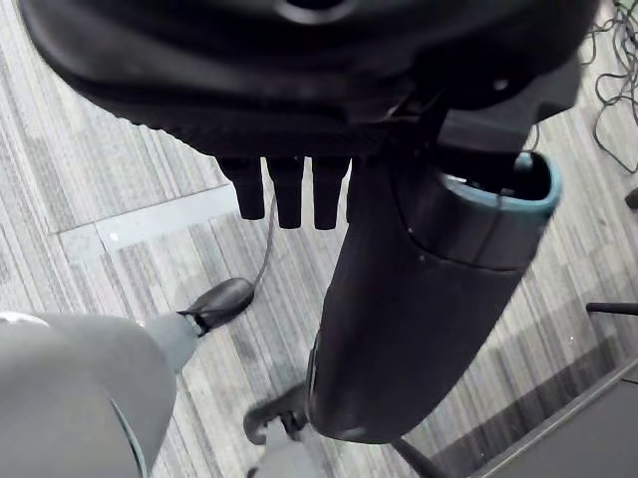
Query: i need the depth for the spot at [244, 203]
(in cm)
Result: It's 14.8 centimetres away.
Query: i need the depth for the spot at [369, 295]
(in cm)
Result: Looks like 6.9 centimetres.
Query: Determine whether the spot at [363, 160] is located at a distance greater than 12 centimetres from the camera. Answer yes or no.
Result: no
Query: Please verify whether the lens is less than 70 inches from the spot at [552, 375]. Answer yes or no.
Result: yes
